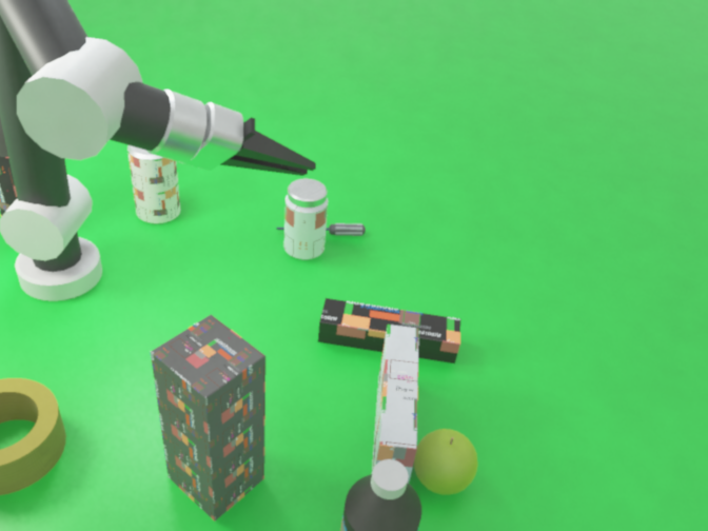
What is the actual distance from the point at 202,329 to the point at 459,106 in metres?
0.995

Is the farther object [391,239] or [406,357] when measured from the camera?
[391,239]

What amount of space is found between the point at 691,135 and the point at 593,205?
1.417 ft

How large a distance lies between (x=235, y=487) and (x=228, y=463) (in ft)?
0.168

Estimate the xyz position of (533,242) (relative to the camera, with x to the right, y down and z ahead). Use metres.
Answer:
(0.294, -0.037, 1.128)

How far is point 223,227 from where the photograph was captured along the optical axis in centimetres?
108.6

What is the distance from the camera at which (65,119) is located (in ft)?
1.990

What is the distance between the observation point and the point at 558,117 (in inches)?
58.55

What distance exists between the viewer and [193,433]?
64.0 cm

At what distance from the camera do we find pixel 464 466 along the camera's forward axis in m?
0.721

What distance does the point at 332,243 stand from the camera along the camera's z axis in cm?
107.8

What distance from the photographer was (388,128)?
4.525 ft

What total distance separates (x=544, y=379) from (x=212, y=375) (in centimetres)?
47.6

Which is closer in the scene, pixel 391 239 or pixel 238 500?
pixel 238 500

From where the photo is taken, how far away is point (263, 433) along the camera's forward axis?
27.55 inches

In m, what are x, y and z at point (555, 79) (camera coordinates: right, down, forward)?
(0.481, -0.443, 1.640)

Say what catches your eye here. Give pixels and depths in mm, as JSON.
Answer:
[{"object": "can", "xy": [154, 187], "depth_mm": 1029}, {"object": "box", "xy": [373, 323], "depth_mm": 895}, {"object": "jar", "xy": [306, 218], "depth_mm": 987}]

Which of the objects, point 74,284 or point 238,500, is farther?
point 74,284
